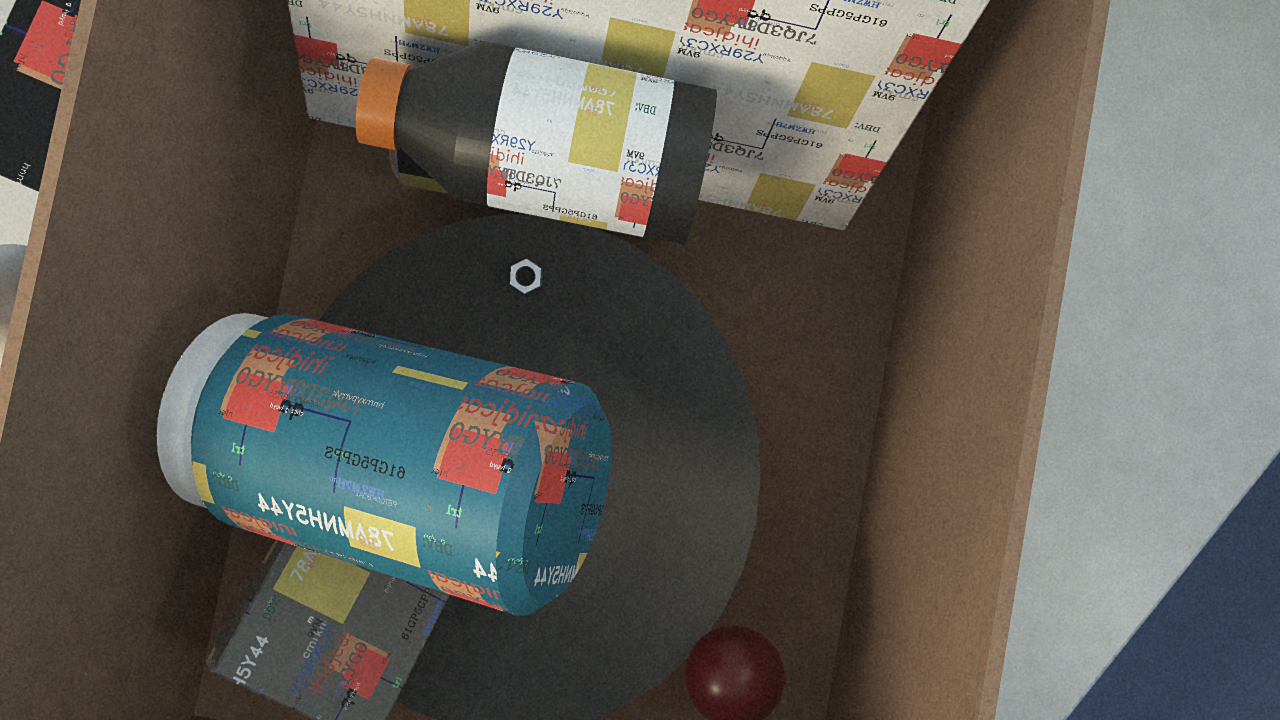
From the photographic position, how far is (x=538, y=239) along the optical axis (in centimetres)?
50.1

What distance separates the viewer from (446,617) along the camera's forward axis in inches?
20.03

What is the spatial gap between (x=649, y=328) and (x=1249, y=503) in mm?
688

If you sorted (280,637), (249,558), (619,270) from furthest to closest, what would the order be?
(249,558) > (619,270) > (280,637)

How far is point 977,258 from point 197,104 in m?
0.29

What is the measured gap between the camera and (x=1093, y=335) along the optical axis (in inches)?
22.02

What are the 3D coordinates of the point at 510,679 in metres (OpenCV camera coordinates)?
(-0.055, 0.136, 0.494)

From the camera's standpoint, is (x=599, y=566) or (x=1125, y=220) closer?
(x=599, y=566)

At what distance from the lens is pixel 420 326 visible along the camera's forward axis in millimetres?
519

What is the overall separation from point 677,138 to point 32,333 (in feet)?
0.68

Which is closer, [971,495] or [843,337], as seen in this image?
[971,495]

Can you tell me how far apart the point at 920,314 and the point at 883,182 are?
9.0cm

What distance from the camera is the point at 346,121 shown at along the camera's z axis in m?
0.47

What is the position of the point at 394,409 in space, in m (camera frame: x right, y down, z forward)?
(-0.078, 0.016, 0.370)

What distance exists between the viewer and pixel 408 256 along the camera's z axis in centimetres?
51.4

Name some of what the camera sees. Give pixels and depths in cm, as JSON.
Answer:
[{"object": "jar", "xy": [390, 455], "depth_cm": 36.5}, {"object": "box", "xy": [326, 635], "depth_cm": 44.9}]

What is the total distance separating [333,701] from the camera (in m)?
0.45

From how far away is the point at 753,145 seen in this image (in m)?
0.44
